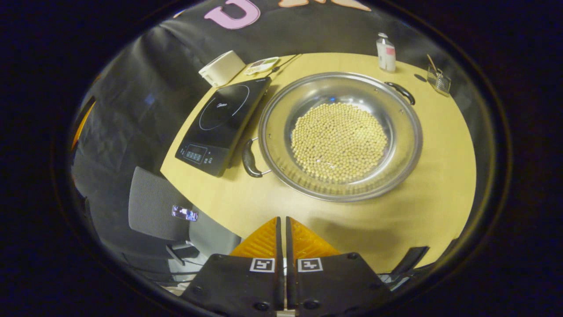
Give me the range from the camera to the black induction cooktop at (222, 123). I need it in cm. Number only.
33.5

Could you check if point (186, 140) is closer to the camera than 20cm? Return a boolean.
False

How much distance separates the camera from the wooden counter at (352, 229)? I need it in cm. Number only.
18.7

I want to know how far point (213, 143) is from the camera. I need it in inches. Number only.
12.0

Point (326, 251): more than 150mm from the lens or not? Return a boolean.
False

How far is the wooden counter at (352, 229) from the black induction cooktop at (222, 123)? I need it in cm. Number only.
39.1

